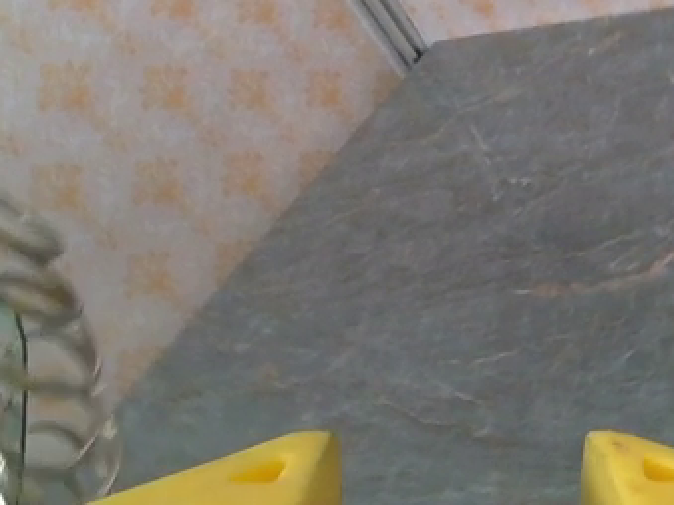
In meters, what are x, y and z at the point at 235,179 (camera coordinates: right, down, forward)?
(-0.107, -0.080, 0.863)

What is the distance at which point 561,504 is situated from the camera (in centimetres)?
37.8

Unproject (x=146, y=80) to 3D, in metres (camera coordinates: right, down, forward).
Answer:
(-0.188, -0.173, 0.799)

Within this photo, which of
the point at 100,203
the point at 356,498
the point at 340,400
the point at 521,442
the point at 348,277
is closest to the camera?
the point at 521,442

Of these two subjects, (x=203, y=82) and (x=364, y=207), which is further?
(x=203, y=82)

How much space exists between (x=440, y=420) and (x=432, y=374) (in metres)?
0.039

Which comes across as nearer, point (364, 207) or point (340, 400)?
point (340, 400)

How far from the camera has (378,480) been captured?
470mm

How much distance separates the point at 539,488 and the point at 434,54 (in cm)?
58.9

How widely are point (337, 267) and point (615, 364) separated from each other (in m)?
0.303

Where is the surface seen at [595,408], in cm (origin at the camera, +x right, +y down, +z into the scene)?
(13.6, 8.2, 40.2)

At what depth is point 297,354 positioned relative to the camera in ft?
2.025

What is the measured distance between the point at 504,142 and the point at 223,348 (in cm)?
29.6

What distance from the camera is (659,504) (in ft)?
0.231

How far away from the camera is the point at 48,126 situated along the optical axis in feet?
2.487

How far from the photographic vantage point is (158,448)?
2.133 ft

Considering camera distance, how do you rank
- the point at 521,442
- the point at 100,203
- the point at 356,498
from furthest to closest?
the point at 100,203 → the point at 356,498 → the point at 521,442

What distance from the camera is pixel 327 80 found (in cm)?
91.0

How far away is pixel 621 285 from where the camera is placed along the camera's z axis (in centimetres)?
44.8

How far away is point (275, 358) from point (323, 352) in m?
0.054

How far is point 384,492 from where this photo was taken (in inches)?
18.15

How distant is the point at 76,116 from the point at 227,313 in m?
0.237

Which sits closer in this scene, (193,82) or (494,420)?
(494,420)
